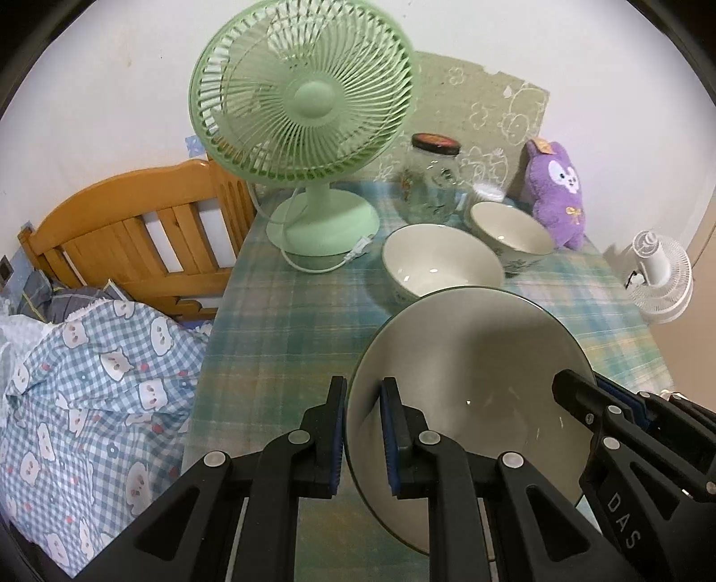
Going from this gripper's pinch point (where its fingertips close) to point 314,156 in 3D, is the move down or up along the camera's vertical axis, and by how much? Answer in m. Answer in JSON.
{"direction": "up", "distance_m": 0.177}

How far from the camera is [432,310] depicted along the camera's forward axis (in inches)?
5.13

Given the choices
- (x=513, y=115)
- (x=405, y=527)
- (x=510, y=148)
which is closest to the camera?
(x=405, y=527)

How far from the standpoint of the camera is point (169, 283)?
592 millimetres

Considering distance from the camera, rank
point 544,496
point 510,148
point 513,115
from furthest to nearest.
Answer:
point 510,148, point 513,115, point 544,496

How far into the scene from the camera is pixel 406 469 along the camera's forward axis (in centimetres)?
6.9

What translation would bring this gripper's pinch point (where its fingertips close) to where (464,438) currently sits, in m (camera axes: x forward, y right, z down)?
(0.011, 0.061, 0.039)

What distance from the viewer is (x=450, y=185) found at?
337 mm

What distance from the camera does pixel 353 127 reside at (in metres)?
0.205

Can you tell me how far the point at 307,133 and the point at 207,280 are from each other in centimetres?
53.1

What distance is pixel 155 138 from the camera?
328 mm

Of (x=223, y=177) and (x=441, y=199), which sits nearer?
(x=441, y=199)

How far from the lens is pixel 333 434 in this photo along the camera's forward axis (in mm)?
82

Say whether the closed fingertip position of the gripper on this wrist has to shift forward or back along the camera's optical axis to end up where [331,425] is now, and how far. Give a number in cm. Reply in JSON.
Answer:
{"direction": "back", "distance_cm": 4.5}

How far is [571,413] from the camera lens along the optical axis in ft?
0.314

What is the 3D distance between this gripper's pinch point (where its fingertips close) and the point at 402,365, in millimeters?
22

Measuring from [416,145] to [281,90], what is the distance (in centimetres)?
21.8

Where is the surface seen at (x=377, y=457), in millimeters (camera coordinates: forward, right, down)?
(107, 7, 63)

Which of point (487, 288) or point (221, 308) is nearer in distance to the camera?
point (487, 288)

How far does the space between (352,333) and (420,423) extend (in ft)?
0.640

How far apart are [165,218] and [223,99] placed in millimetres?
425

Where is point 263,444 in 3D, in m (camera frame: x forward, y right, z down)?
(0.203, -0.083, 0.111)

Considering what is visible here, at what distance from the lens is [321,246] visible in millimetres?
352

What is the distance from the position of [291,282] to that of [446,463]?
0.953 ft

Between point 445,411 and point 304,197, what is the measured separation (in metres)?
0.368

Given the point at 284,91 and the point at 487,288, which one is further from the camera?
the point at 284,91

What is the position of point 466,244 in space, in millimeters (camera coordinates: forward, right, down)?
(284, 117, -76)
